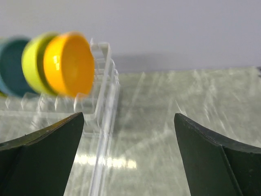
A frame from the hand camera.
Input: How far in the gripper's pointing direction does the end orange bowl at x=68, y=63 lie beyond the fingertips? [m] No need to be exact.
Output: approx. 0.11 metres
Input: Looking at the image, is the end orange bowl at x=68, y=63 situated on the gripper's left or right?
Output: left
